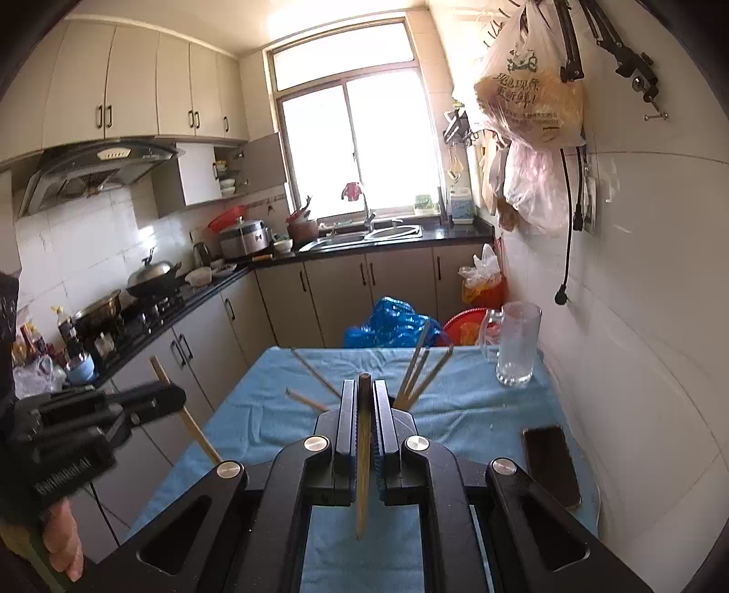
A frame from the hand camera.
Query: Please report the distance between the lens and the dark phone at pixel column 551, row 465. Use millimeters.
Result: Around 300 millimeters.
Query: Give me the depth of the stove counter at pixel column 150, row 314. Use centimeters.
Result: Around 106.4 centimeters.
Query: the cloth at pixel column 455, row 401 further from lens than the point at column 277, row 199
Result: No.
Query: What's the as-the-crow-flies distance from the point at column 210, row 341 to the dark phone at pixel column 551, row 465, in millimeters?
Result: Around 1433 millimeters.
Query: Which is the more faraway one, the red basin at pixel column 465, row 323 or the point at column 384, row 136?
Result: The point at column 384, row 136.
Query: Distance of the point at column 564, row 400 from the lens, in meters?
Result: Around 0.581 meters.
